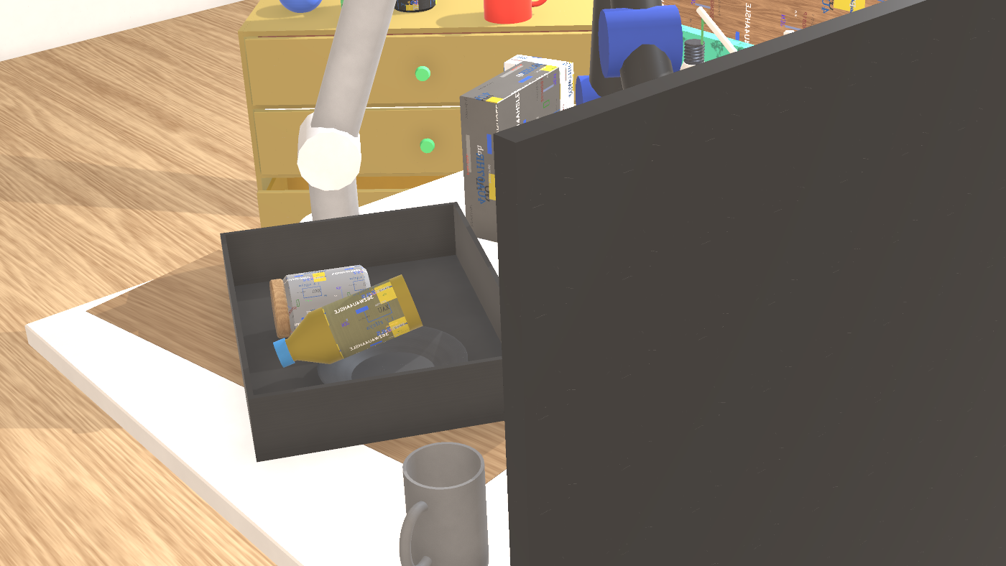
Q1. Verify: the mug near (444, 511) has smaller depth from the camera than the bottle near (351, 325). (Y/N)
A1. Y

Q2. Estimate depth: the spot at pixel (48, 281). Use a full sentence.
A2. The distance between the lens and the spot at pixel (48, 281) is 3.23 m.

Q3. Compare the spot at pixel (344, 90) with the spot at pixel (23, 36): which one is closer to the camera? Use a full sentence.
A3. Of the spot at pixel (344, 90) and the spot at pixel (23, 36), nearest the camera position is the spot at pixel (344, 90).

Q4. Answer this for the image: the spot at pixel (634, 488) closer to the camera than the spot at pixel (445, 280)? (Y/N)
A4. Y

Q5. Is the spot at pixel (315, 192) more than 3 m from where the picture was taken? (Y/N)
A5. N

Q6. How far is it from the bottle near (351, 325) over to the mug near (444, 511)? Use a full sentence.
A6. From the bottle near (351, 325) to the mug near (444, 511) it is 0.36 m.

